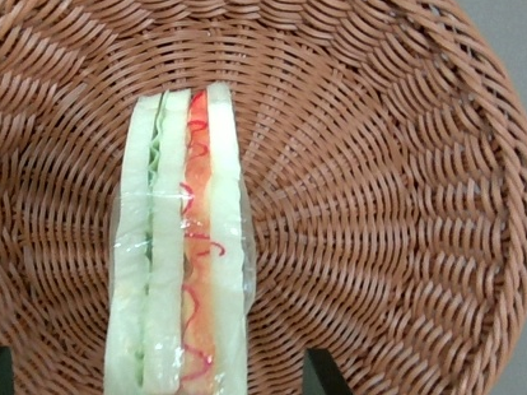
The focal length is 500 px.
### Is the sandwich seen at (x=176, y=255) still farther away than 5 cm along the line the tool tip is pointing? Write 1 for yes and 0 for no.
0

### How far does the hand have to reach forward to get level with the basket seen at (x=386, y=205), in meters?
Around 0.103 m.

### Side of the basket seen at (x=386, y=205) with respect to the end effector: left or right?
Right.

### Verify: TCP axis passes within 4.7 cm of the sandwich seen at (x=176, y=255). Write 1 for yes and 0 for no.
1

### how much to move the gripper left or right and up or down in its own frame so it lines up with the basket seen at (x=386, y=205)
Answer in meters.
0.112 m right; 0.032 m up.

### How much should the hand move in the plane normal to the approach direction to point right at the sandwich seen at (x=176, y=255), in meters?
0.004 m right; 0.027 m up.

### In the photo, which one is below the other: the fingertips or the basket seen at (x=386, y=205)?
The fingertips.

